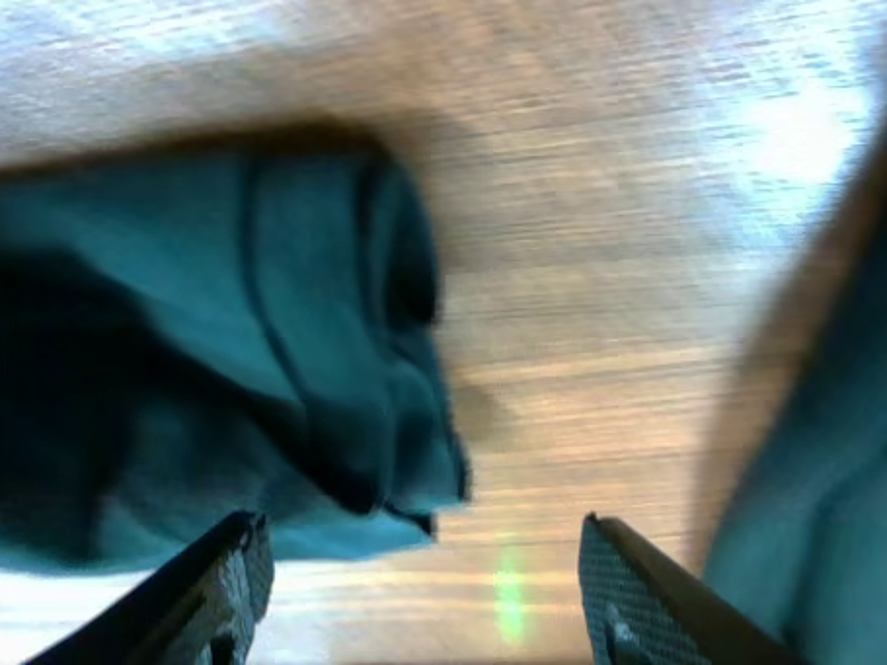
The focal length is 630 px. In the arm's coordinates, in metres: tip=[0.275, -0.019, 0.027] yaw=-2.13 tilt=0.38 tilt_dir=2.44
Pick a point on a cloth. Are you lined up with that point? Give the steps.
Cloth: pixel (121, 353)
Spot straight below the gripper: (432, 412)
Error right in the picture ≈ -0.052 m
Error up in the picture ≈ 0.012 m
Picture right, in the arm's axes = (cos(yaw), sin(yaw)) = (cos(-2.13), sin(-2.13)) = (-0.531, -0.848)
Picture up, in the arm's axes = (-sin(yaw), cos(yaw)) = (0.848, -0.531)
Move = error right × picture right + error up × picture up = -0.052 × (-0.531, -0.848) + 0.012 × (0.848, -0.531) = (0.038, 0.038) m
New position = tip + move = (0.275, -0.019) + (0.038, 0.038) = (0.313, 0.019) m
Distance to move = √(0.038² + 0.038²) = 0.054 m
Lined up (within 0.02 m)? 0.054 ≥ 0.02, so no
